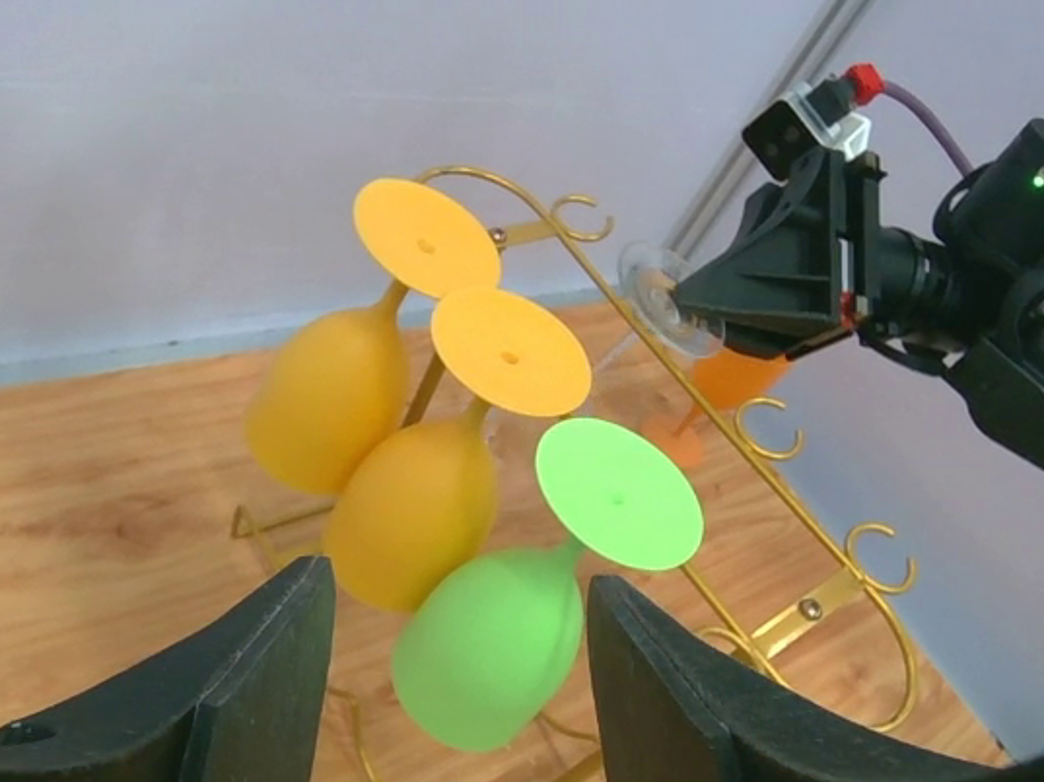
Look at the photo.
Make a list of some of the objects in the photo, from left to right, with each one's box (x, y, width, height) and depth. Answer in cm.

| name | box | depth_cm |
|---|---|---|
| yellow wine glass | [245, 179, 257, 315] | 43.0 |
| yellow wine glass | [325, 288, 266, 325] | 40.8 |

